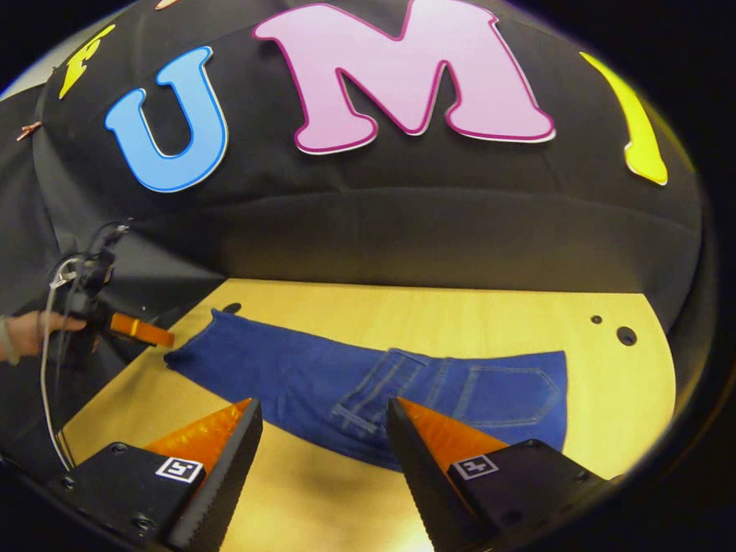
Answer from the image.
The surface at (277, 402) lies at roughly 13.9 in from the camera.
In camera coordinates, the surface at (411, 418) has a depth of 4.6 in.
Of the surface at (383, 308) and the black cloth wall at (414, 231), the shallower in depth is the black cloth wall at (414, 231).
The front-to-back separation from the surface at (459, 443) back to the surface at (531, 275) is 15.3 in.
